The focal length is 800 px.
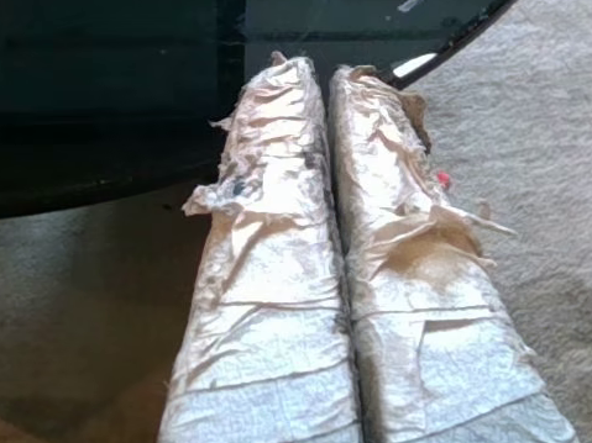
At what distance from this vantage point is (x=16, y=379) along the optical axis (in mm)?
764

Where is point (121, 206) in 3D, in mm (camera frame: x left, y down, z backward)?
(192, -17, -868)

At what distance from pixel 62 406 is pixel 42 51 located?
43.5cm

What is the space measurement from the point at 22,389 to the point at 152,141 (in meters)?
0.46

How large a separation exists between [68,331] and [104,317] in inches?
1.45

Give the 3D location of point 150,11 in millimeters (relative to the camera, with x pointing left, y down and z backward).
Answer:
(84, -120, -442)

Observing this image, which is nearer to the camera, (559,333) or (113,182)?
(113,182)

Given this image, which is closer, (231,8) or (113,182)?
(113,182)

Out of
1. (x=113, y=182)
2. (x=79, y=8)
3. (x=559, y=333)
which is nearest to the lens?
(x=113, y=182)

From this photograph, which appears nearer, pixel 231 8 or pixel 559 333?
pixel 231 8

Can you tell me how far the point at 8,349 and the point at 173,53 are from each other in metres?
0.47

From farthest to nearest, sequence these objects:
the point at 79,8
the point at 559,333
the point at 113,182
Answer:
the point at 559,333, the point at 79,8, the point at 113,182

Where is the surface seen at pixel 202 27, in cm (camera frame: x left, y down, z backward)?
(5.3, -10.9, -43.7)

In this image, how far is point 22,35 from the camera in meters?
0.43

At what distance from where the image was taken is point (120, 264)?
83.3 centimetres

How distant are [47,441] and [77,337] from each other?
10.1 centimetres

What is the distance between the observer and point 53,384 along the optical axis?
765 mm

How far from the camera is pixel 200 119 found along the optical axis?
0.40 metres

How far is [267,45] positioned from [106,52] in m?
0.09

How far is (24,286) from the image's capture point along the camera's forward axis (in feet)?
2.67

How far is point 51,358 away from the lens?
2.550 feet

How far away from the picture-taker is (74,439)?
740 mm

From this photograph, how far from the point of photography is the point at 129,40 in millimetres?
429
